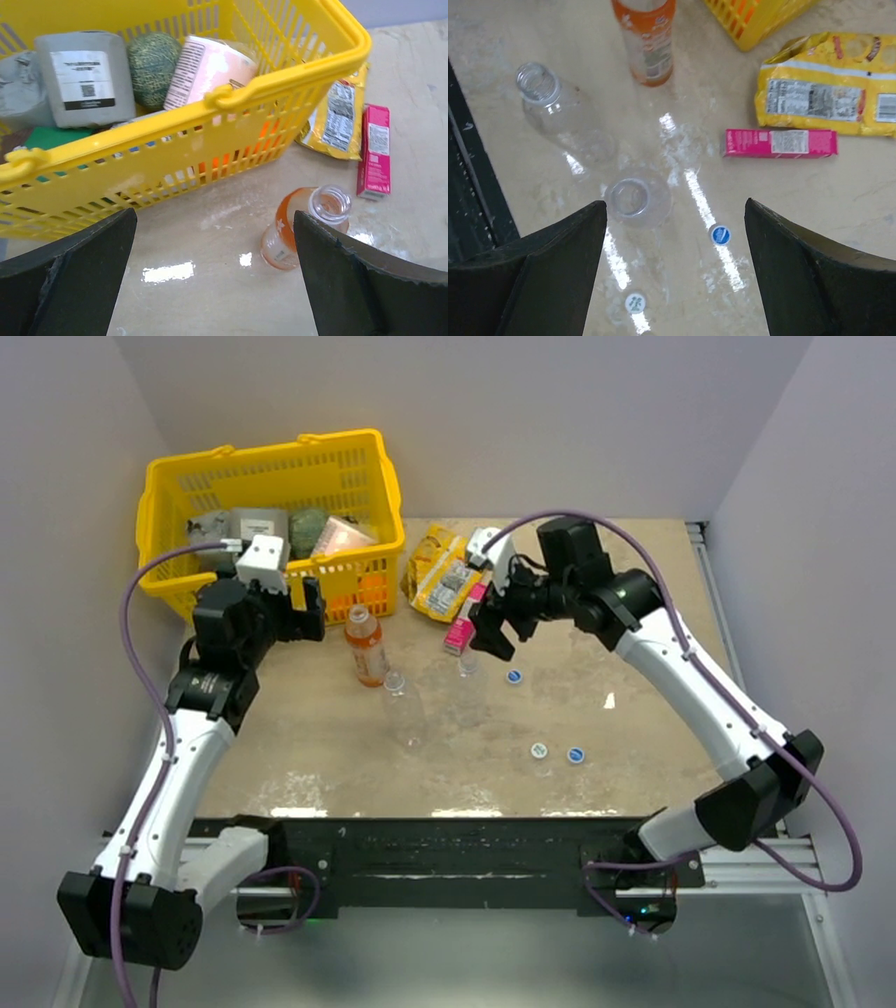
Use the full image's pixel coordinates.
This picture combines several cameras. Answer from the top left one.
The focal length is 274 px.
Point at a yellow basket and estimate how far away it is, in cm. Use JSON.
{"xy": [294, 69], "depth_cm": 22.1}
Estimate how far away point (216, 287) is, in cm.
37.5
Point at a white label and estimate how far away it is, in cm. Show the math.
Location: (84, 77)
Edges: (78, 50), (88, 107)
Span in the image = √((88 - 78)² + (107 - 50)²) = 58 px
Actual span ≈ 6.7 cm
Depth = focal length · actual span / span in the image = 274 · 6.7 / 58 = 31.7 cm
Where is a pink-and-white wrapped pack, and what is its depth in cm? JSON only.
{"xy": [210, 69], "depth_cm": 34.5}
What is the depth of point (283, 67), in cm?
36.2
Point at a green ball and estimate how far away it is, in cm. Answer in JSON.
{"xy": [155, 62], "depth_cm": 39.3}
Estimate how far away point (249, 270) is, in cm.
38.5
